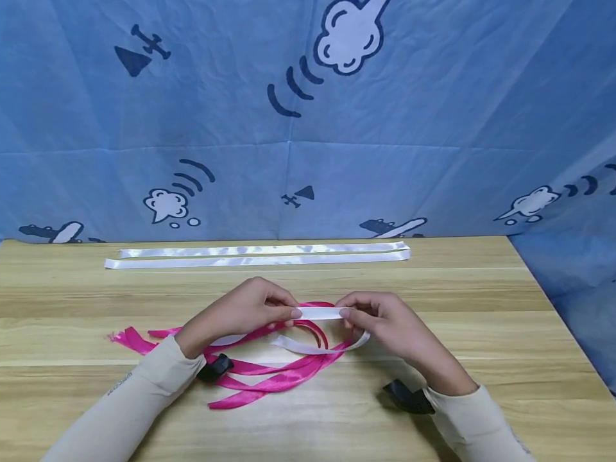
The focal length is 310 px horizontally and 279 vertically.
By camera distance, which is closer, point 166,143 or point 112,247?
point 166,143

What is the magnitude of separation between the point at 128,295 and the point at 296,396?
0.325 m

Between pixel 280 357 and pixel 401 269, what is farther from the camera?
pixel 401 269

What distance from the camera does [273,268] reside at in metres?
0.558

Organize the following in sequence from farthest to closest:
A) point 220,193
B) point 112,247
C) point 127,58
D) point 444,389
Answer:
point 112,247
point 220,193
point 444,389
point 127,58

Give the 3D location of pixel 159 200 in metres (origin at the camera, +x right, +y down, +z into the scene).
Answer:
(-0.248, -0.056, 0.481)

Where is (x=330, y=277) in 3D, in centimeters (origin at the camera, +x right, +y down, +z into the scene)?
(3.8, 9.3, 56.8)

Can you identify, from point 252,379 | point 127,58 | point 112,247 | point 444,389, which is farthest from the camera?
point 112,247

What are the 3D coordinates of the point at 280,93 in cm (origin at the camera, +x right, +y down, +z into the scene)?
(-3.4, -18.5, 37.1)

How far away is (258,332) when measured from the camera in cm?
48.4

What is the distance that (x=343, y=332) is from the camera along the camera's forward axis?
0.515 m

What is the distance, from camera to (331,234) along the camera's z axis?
0.608 meters

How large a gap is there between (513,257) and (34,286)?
0.885m

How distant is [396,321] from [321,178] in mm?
251

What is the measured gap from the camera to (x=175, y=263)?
0.531 meters

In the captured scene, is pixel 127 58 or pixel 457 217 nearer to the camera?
pixel 127 58

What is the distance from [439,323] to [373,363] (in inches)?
5.47

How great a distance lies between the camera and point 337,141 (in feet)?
1.455

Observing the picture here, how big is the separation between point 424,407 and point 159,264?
0.455 m

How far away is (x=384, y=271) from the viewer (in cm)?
59.2

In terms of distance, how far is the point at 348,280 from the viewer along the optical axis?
571 millimetres

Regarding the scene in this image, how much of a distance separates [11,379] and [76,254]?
239 millimetres

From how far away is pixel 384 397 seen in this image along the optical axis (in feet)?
1.494
